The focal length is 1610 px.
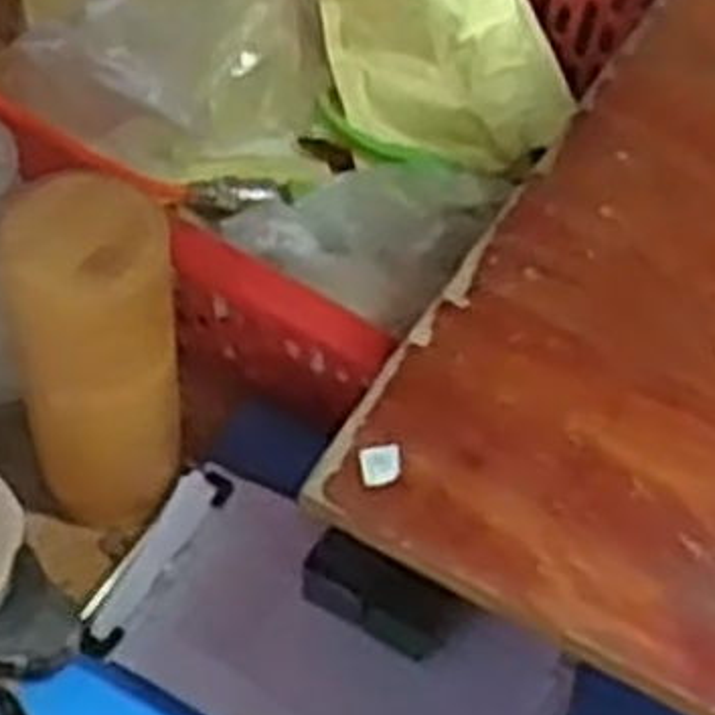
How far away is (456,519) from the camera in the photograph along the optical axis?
626 mm

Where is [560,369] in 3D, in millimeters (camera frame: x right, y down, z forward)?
(83, 5, 666)

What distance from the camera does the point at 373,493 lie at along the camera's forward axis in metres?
0.636

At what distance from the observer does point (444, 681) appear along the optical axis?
0.795 metres

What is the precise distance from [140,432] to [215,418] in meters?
0.093

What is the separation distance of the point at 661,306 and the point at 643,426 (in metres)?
0.063

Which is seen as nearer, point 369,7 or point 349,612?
point 349,612

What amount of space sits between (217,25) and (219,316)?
17.0 centimetres

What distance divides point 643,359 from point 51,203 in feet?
0.871

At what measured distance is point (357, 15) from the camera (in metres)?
0.949

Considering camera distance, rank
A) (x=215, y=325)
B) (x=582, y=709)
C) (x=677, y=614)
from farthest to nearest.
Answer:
(x=215, y=325)
(x=582, y=709)
(x=677, y=614)

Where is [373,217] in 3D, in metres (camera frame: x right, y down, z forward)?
(0.008, -0.074, 0.861)

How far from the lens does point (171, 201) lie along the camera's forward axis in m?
0.895

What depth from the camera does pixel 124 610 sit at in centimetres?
81.9

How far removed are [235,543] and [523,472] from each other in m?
0.239

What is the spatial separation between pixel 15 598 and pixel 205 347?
17.7cm

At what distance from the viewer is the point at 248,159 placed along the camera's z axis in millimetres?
920

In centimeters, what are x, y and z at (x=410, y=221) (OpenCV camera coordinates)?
(2.8, -7.1, 85.3)

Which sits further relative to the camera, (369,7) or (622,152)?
(369,7)

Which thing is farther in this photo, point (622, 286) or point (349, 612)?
point (349, 612)

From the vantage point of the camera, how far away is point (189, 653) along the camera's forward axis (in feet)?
2.659

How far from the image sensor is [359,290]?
2.824ft

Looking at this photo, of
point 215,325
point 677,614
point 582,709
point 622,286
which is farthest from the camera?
point 215,325
